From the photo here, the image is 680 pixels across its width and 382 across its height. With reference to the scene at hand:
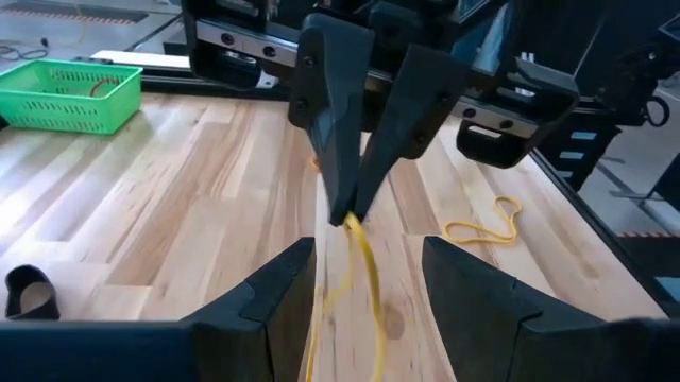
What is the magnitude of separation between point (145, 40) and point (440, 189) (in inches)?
147.10

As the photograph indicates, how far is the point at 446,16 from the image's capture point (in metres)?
0.154

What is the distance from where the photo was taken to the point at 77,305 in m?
0.261

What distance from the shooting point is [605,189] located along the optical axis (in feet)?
6.451

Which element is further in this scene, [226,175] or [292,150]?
[292,150]

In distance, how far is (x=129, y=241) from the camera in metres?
0.316

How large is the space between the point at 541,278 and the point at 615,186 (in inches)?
86.83

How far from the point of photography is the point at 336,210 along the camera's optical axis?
118 mm

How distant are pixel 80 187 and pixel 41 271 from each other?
4.55 inches

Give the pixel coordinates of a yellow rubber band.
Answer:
(372, 273)

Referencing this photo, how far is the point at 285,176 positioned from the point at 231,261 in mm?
137

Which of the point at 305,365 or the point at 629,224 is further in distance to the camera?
the point at 629,224

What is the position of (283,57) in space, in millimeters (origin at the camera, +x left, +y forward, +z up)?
(28, 163, 65)

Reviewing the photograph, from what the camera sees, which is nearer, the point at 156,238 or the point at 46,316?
the point at 46,316

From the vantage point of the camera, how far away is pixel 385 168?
126 millimetres

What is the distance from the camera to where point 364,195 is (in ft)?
0.394

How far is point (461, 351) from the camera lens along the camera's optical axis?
0.079 meters

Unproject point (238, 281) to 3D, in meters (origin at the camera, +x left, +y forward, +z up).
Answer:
(0.088, 0.292, -0.075)
